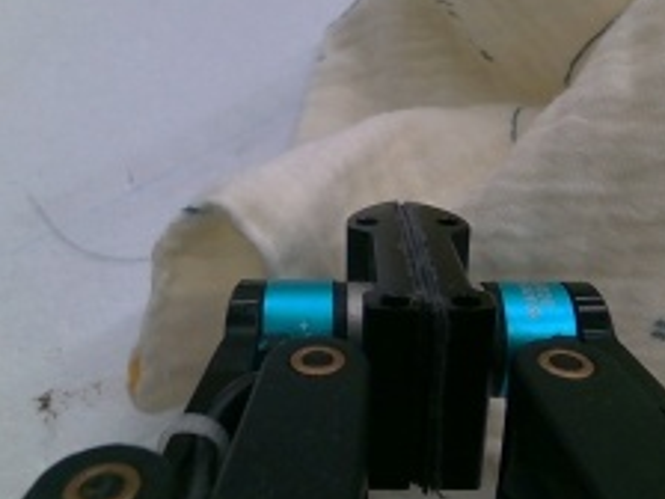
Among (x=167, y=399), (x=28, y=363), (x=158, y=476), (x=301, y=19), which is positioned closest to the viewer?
(x=158, y=476)

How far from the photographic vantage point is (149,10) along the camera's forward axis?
7.90 inches

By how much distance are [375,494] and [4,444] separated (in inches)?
2.75

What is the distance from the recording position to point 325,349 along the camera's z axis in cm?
7.4

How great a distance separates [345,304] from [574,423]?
32 mm

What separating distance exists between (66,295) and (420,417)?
92mm

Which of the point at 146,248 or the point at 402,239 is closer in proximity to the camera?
the point at 402,239

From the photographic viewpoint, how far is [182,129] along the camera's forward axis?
0.17m

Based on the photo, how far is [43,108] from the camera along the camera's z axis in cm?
17.6

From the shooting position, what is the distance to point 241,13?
200 millimetres

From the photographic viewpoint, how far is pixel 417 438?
0.269 feet

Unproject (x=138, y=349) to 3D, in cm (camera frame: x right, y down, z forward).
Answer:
(-3.8, 1.9, 12.8)

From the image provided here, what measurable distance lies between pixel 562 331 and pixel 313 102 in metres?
0.11

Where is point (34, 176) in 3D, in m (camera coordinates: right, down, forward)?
(-0.075, -0.018, 0.161)

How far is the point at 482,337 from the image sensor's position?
3.10 inches

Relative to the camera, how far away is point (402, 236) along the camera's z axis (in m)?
0.10

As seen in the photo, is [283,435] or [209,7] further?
[209,7]
